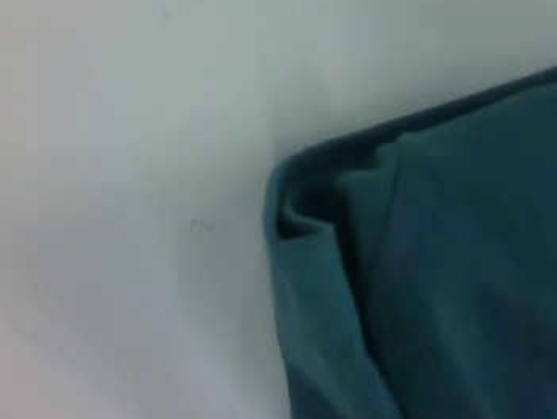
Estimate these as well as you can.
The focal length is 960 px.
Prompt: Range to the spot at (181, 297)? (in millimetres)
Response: Approximately 203 millimetres

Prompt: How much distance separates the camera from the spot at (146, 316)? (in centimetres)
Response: Approximately 20.0 centimetres

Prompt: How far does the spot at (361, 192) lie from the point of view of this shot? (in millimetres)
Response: Approximately 197 millimetres

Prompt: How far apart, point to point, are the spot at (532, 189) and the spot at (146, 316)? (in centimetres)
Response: Approximately 8.5 centimetres

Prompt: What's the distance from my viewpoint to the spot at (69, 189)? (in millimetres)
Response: Approximately 202 millimetres

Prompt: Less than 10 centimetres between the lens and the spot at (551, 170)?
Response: No

